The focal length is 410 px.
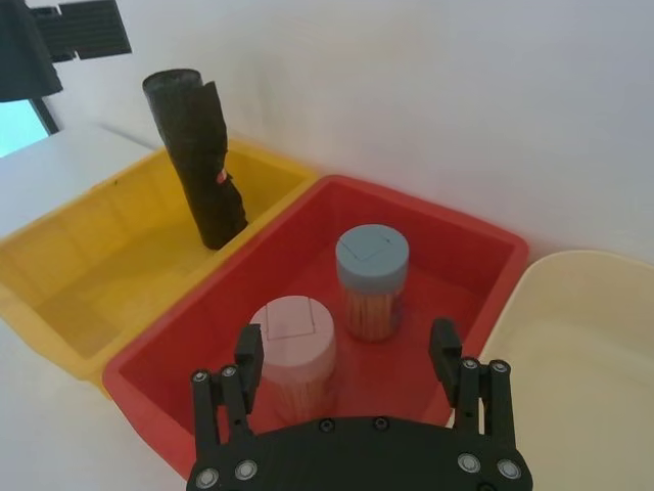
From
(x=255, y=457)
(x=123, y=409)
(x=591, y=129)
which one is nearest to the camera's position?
(x=255, y=457)

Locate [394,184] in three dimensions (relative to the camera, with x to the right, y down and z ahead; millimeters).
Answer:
(60, -53, 358)

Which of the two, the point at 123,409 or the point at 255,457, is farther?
the point at 123,409

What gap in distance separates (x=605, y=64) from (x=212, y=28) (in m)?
0.321

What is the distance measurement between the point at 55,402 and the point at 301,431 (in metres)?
0.285

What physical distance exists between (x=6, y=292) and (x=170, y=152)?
157 millimetres

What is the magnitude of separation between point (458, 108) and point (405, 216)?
0.311 ft

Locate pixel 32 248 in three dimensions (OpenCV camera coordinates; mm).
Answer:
(-257, 3, 348)

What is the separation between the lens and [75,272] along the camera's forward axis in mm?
386

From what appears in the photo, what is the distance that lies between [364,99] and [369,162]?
0.186 ft

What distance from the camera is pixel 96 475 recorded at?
26.4 cm

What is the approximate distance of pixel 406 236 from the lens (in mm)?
352

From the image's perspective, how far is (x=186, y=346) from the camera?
27.9 cm

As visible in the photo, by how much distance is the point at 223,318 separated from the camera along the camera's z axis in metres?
0.301

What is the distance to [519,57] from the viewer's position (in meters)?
0.244

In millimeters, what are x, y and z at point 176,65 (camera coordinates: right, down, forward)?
(-165, -195, 437)

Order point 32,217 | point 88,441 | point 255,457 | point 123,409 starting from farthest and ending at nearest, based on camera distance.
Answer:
1. point 32,217
2. point 88,441
3. point 123,409
4. point 255,457

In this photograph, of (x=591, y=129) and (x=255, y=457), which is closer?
(x=255, y=457)

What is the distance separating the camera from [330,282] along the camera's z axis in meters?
0.366

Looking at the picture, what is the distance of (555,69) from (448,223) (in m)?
0.126

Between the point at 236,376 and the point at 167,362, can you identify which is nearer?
the point at 236,376

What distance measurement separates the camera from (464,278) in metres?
0.339

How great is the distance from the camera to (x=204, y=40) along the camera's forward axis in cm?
39.0
